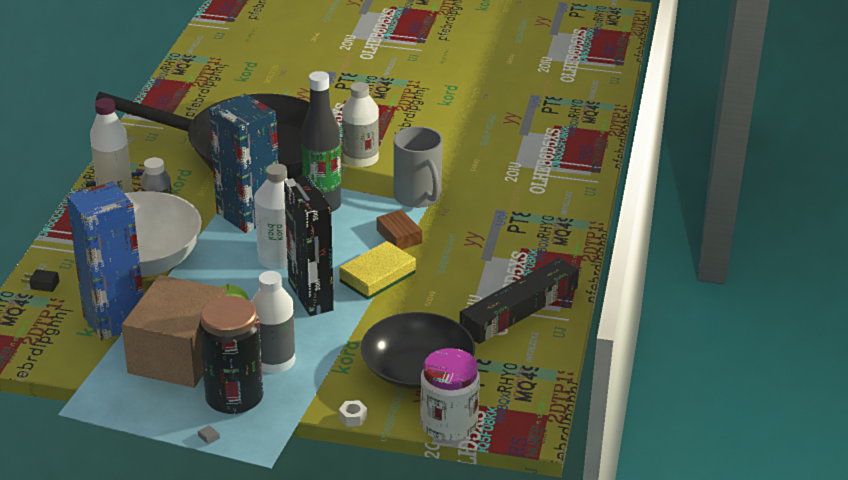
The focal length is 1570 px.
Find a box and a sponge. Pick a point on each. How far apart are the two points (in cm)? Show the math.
Box: at (519, 299), depth ≈ 225.8 cm
Sponge: at (377, 270), depth ≈ 232.0 cm
Offset across the image ≈ 20.9 cm
Depth offset = 232.0 − 225.8 = 6.2 cm
Distance = √(offset across the image² + depth offset²) = √(20.9² + 6.2²) = 21.8 cm
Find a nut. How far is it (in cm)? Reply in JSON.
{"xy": [350, 417], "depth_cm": 207.6}
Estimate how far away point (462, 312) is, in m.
2.231
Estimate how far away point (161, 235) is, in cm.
241.8
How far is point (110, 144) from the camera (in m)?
2.428
